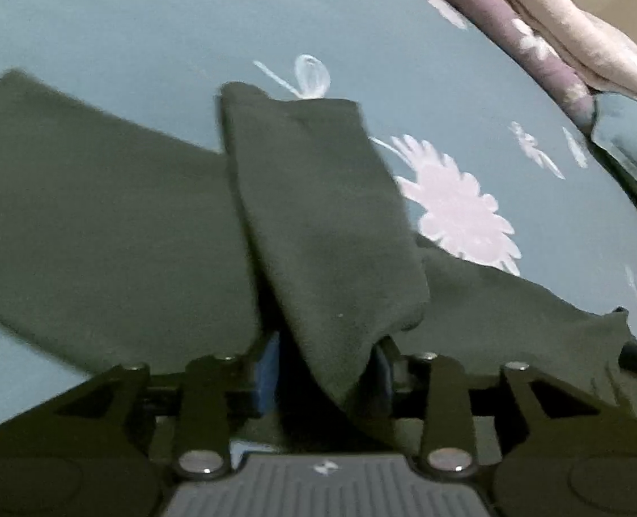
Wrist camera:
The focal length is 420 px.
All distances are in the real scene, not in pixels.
Now find how far pixel (x=501, y=289) is from pixel (x=458, y=171). A rough figure will do. -> about 13 cm
How far back from the lens is pixel (x=251, y=294)? A rough figure will do. -> about 16 cm
depth of pixel (x=181, y=54)
A rough figure will do. -> about 22 cm
Please tell me whether pixel (x=513, y=333) or pixel (x=65, y=25) is farther from the camera. -> pixel (x=513, y=333)
Checking: how far is pixel (x=501, y=289) from my camera right now? A rough figure will do. -> about 26 cm
Report the depth value at pixel (x=458, y=171). A rough figure will do. -> about 34 cm
Estimate the camera's range to pixel (x=326, y=148). A rough figure will do. -> about 22 cm
